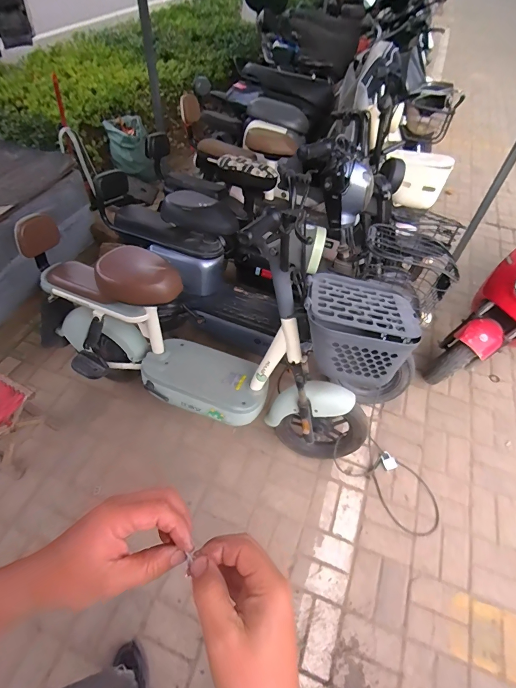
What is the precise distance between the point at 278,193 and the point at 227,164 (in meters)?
0.42

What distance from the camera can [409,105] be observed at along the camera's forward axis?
166.5 cm

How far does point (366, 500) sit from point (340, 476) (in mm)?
125

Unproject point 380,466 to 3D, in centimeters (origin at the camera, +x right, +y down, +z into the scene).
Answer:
(49.3, 49.5, 140.9)

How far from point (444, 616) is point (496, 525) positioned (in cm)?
37.6

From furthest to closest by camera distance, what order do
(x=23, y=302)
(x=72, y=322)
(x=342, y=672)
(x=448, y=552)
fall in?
(x=23, y=302), (x=72, y=322), (x=448, y=552), (x=342, y=672)

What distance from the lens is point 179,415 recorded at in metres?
1.55

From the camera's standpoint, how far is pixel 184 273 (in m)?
1.47

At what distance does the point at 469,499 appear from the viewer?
133.7 centimetres

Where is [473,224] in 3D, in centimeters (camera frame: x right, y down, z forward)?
(112.8, -62.5, 182.9)

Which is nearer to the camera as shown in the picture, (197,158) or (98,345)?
(98,345)

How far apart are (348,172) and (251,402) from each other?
0.83 metres

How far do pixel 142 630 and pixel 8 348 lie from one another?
1.36 metres

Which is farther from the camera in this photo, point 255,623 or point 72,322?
point 72,322

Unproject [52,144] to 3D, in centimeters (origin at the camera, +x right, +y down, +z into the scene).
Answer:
(-133.1, -129.5, 226.2)

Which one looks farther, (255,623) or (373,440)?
(373,440)

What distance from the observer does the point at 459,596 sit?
45.82 inches

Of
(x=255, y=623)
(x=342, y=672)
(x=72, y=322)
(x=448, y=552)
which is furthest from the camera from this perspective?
(x=72, y=322)

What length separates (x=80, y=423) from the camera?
157.0 centimetres

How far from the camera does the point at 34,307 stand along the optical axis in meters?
1.83

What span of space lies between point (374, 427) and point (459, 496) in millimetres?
393

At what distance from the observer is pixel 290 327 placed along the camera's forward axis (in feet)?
3.54

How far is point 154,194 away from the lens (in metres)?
2.54
